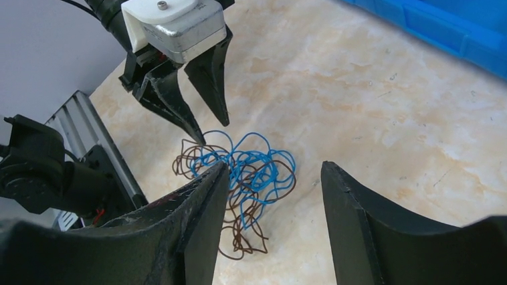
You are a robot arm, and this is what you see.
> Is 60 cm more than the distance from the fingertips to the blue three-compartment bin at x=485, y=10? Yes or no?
Yes.
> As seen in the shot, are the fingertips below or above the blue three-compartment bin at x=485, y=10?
Below.
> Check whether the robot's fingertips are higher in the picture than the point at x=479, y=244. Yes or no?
Yes.
